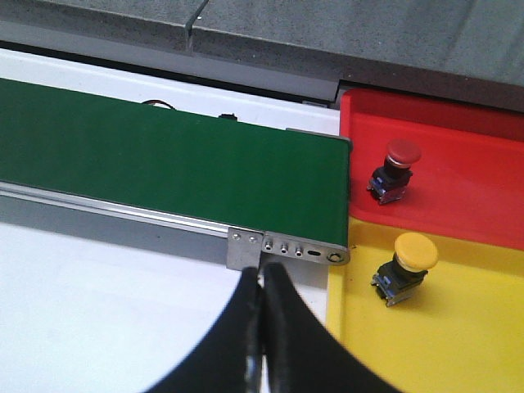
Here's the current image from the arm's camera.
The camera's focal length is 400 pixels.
Does the straight-line distance between the gripper's fingertips and the yellow tray seen at <452, 339> exceed 0.2 metres?
A. Yes
B. No

A

Looking at this photo, which direction (right or left) should the gripper shift to avoid the yellow button seen at <417, 254>?
A. right
B. left

B

To back the gripper away from the red button seen at <403, 151> along the image's horizontal axis, should it move left or right?
A. right
B. left

B

Up or down: where is the yellow tray seen at <452, 339> in the image relative to the yellow button seen at <417, 254>?
A. down
B. up

A

To reach the yellow tray seen at <452, 339> in this image, which way should the red button seen at <403, 151> go vertically?
A. up
B. down

B

